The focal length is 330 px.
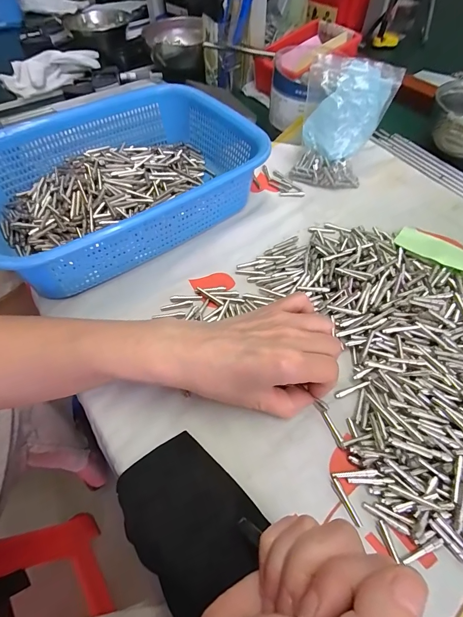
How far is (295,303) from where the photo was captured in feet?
0.788

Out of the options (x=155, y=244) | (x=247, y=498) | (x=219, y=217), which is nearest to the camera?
(x=247, y=498)

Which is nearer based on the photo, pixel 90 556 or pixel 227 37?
pixel 227 37

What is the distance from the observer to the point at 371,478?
219mm

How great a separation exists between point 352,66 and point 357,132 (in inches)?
2.50

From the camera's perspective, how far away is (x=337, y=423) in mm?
244

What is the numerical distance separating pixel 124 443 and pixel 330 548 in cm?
15.3

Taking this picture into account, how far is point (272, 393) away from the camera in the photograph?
228 millimetres

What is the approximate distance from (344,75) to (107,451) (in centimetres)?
42.6

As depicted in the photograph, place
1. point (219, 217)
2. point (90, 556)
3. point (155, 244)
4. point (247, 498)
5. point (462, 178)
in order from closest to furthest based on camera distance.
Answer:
1. point (247, 498)
2. point (155, 244)
3. point (219, 217)
4. point (462, 178)
5. point (90, 556)

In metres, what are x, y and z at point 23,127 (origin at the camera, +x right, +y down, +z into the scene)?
(-0.223, -0.194, 0.352)

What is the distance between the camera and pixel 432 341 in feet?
0.895

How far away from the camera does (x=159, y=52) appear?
1.787ft

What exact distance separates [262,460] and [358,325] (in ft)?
0.443

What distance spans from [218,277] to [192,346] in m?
0.118

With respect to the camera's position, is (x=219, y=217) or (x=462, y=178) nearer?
(x=219, y=217)

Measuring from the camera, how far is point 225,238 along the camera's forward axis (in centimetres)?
35.1

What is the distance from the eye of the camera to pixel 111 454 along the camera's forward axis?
232 millimetres

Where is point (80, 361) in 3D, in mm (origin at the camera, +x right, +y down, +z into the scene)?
(-100, 35, 219)

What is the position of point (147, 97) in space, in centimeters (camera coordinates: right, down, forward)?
(-10.0, -25.4, 39.6)

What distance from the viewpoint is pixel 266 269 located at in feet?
1.067

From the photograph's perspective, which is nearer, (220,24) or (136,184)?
(136,184)

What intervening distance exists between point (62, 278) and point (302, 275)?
0.213 meters
